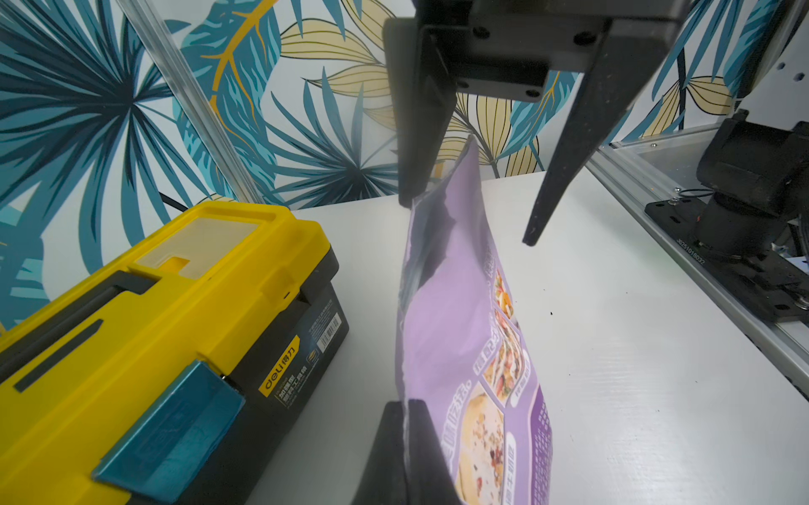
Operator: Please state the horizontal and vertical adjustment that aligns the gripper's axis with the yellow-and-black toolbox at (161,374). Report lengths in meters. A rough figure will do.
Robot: 0.15 m left and 0.06 m down
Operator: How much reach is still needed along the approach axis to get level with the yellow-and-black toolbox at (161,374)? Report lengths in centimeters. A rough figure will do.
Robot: 6 cm
